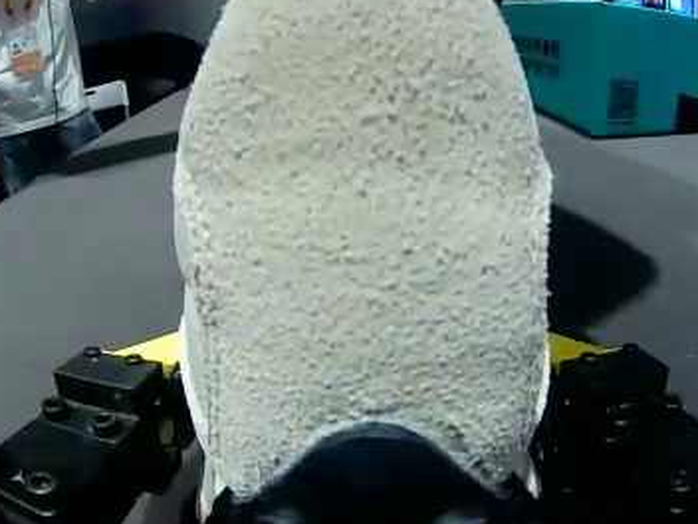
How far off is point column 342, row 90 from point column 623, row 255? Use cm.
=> ~20.9 cm
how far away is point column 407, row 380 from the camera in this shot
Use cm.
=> ~5.5 cm
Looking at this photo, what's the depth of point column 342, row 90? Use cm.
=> ~5.0 cm
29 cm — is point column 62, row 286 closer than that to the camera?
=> yes
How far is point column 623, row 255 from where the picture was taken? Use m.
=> ~0.195 m
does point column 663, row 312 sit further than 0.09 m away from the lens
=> yes
